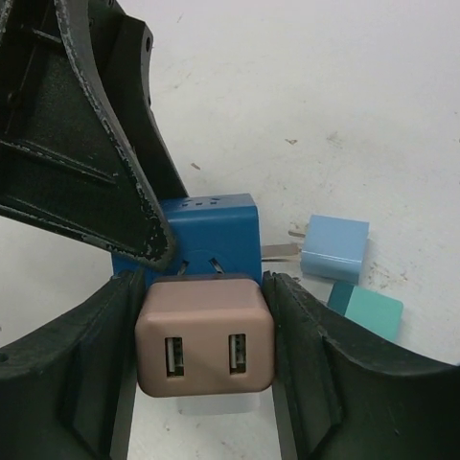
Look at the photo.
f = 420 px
Pushing the blue cubic plastic socket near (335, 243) to the dark blue cube-shaped socket adapter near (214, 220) moves it, in depth from the camera, closer
Horizontal move in the image needed to bring the dark blue cube-shaped socket adapter to the blue cubic plastic socket: right.
